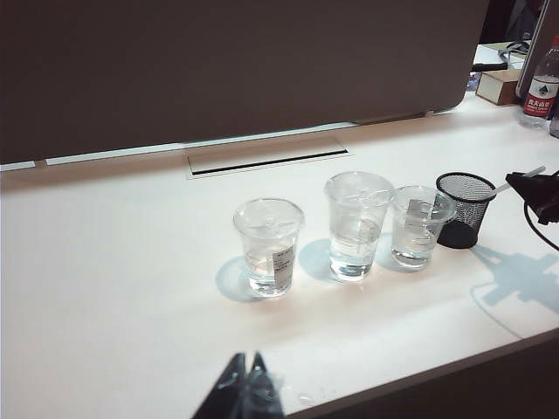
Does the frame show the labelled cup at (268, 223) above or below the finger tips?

above

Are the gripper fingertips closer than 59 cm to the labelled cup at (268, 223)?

yes

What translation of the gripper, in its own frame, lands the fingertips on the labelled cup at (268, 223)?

1.9 cm to the left / 18.8 cm down / 38.3 cm forward

